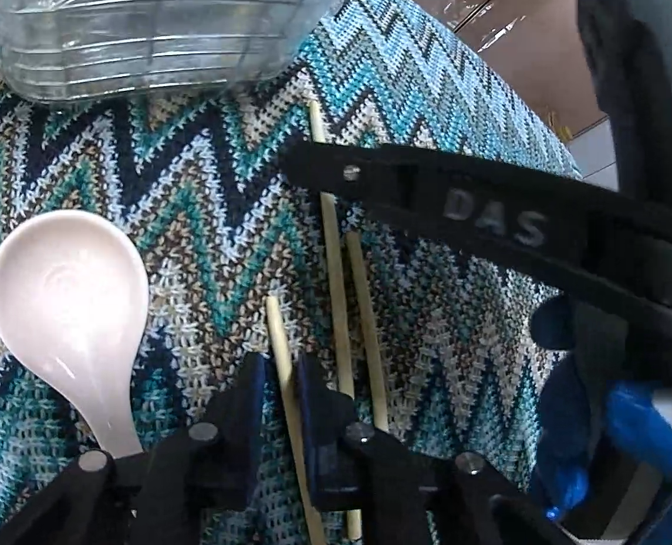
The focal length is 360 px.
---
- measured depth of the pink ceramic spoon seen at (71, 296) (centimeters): 8
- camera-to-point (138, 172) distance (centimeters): 11
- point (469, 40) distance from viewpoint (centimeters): 78
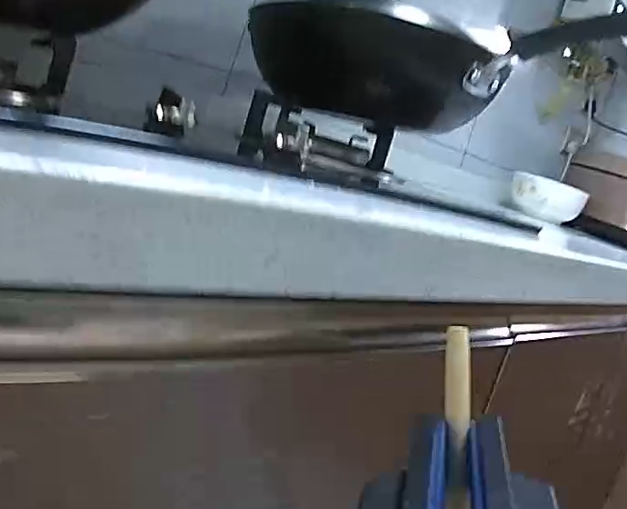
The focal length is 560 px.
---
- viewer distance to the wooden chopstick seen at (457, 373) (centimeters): 13
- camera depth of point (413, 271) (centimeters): 32
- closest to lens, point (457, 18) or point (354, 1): point (354, 1)
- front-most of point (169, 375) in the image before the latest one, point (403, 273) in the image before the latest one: point (169, 375) in the image before the latest one
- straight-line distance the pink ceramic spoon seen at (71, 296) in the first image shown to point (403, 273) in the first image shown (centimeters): 13
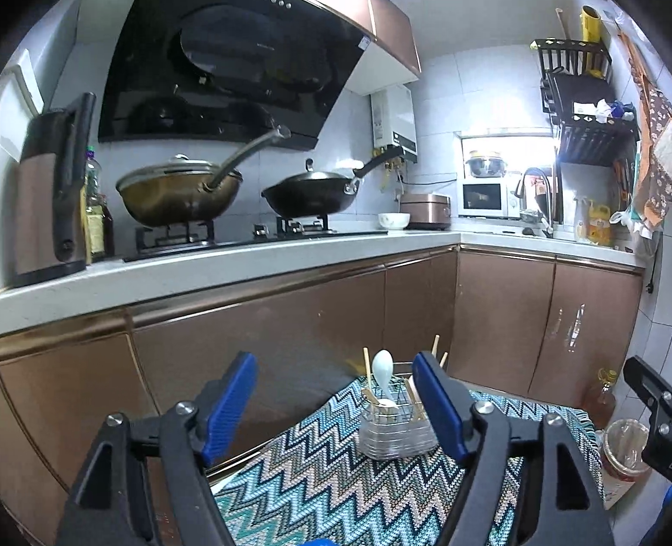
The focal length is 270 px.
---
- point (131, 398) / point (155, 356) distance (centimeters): 8
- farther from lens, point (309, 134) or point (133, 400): point (309, 134)
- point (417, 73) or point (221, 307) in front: point (221, 307)
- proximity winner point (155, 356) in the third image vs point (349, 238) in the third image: point (155, 356) in the third image
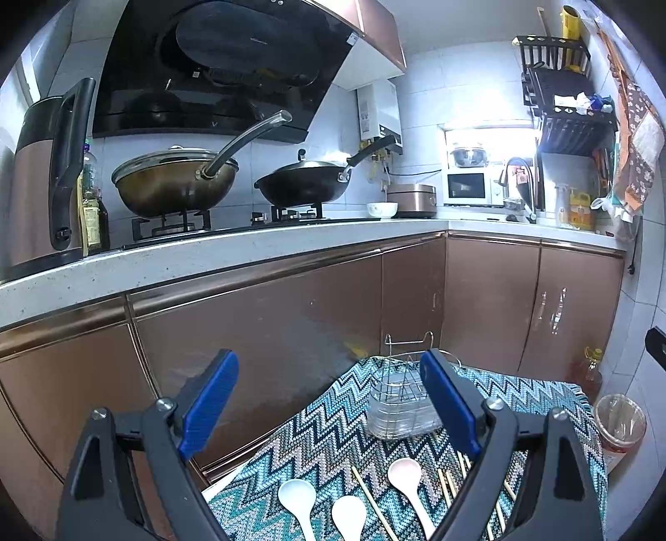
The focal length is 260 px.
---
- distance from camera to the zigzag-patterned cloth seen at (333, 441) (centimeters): 37
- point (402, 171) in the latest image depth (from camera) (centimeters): 168
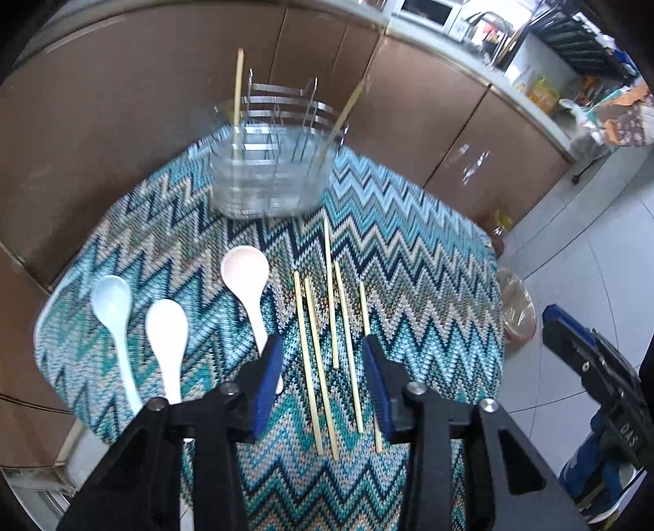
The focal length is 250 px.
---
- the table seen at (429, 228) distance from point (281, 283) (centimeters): 28
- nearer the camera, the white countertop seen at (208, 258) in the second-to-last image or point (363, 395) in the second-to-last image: white countertop seen at (208, 258) in the second-to-last image
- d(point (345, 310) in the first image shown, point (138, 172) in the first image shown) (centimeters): 10
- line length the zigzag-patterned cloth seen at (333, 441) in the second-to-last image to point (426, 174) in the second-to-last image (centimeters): 171
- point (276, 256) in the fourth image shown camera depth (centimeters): 40
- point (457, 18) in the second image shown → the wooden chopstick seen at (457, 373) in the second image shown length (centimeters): 109
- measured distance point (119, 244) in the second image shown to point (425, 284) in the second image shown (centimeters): 19
